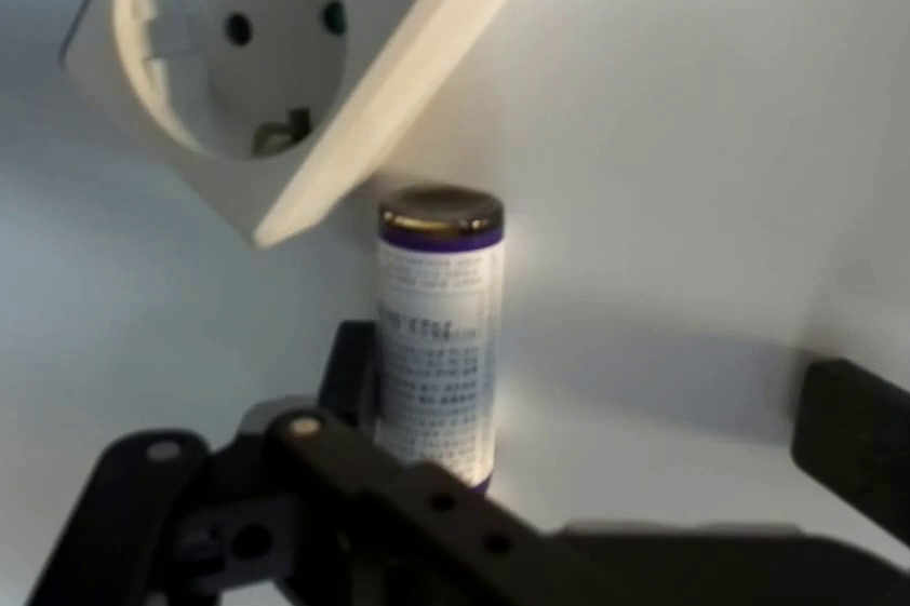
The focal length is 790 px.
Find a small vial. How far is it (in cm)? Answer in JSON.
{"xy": [439, 357], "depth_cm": 14.7}
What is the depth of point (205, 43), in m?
0.13
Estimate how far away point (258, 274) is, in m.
0.18
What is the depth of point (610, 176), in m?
0.14
